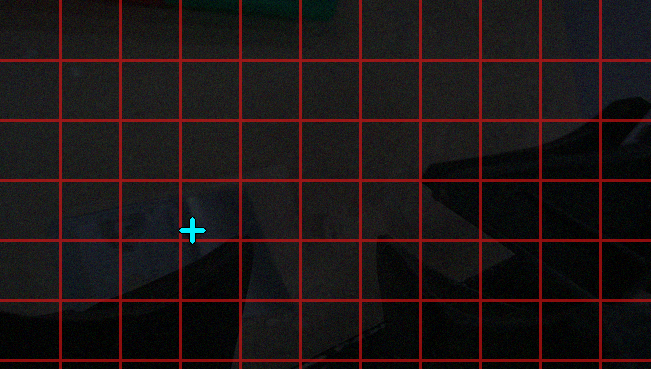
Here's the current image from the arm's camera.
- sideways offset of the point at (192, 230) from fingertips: left: 8 centimeters
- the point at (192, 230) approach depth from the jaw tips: 4 centimeters
